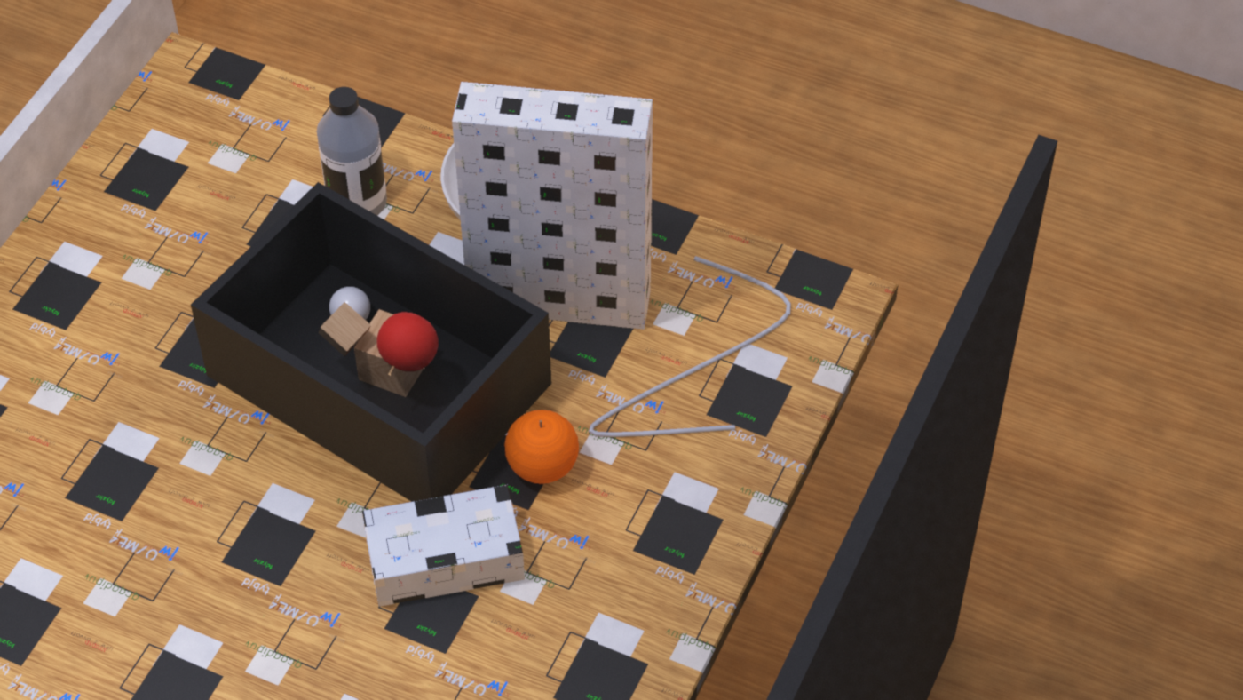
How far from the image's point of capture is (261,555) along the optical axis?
2427mm

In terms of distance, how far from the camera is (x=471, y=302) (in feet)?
8.256

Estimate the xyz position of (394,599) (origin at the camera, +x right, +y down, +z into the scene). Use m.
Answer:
(-0.221, 0.242, 2.386)

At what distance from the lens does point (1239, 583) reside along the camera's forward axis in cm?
317.5

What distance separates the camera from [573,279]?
2543 mm

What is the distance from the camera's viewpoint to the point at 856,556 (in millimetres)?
2094

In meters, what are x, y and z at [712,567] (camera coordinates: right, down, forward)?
(0.090, 0.214, 2.418)

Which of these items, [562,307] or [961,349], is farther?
[562,307]

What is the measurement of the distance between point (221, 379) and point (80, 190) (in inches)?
12.81

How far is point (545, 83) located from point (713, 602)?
148.3 cm

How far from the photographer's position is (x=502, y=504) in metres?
2.403

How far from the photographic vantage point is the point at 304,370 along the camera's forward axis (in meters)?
2.415

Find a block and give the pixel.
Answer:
(344,329)

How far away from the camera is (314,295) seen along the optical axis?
2.621 m

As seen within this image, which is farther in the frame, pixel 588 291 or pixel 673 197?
pixel 673 197

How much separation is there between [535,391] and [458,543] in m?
0.220

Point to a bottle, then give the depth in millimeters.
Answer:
(352, 151), 2595 millimeters

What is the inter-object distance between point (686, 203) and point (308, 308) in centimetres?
106.1

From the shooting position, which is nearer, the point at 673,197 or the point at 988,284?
the point at 988,284
